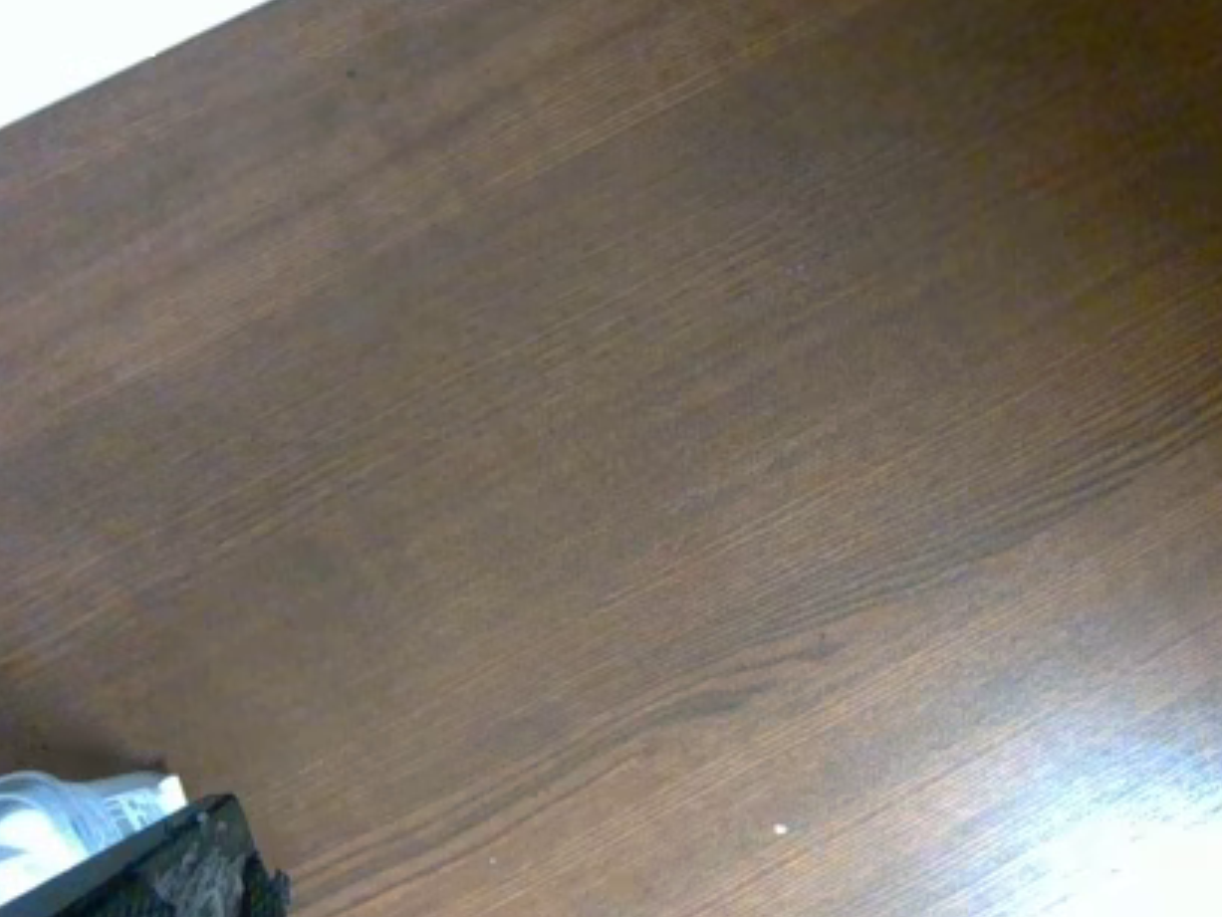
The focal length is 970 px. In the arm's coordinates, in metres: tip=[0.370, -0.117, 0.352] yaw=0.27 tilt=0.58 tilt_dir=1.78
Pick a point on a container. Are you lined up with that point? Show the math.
Container: pixel (28, 825)
Going straight down, the gripper lands at: (691, 684)
Error right in the image ≈ -0.235 m
Error up in the image ≈ -0.048 m
Image right, in the arm's axes = (cos(yaw), sin(yaw)) = (cos(0.27), sin(0.27)) = (0.964, 0.267)
Image up, in the arm's axes = (-sin(yaw), cos(yaw)) = (-0.267, 0.964)
Move = error right * image right + error up * image up = -0.235 * (0.964, 0.267) + (-0.048) * (-0.267, 0.964) = (-0.214, -0.109) m
Goal = tip + move = (0.370, -0.117) + (-0.214, -0.109) = (0.156, -0.226) m
Length of the move = sqrt((-0.214)^2 + (-0.109)^2) = 0.240 m
Lined up (within 0.02 m)? 0.240 >= 0.02, so no
